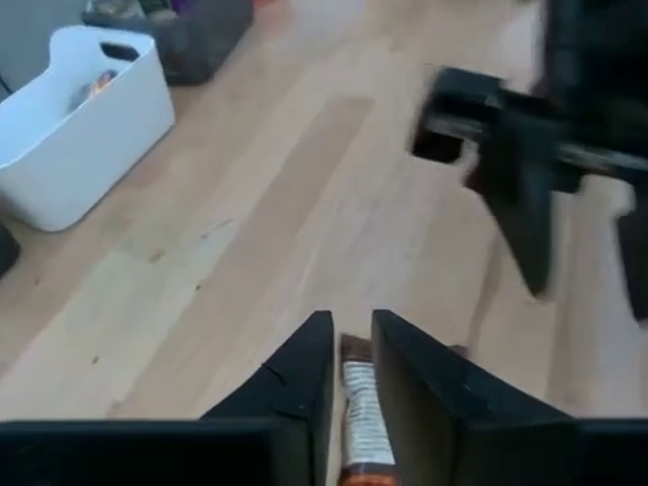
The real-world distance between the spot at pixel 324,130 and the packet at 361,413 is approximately 27.2 cm.
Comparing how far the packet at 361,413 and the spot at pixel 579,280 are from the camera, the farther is the spot at pixel 579,280.
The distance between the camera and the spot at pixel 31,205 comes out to 34.2 cm.
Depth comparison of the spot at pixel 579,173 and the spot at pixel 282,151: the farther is the spot at pixel 282,151.
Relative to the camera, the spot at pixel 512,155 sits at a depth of 20.8 cm.
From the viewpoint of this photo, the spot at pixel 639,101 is 20.9 cm away.
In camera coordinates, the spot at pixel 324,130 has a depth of 42.2 cm.
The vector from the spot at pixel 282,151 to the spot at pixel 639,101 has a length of 27.5 cm.
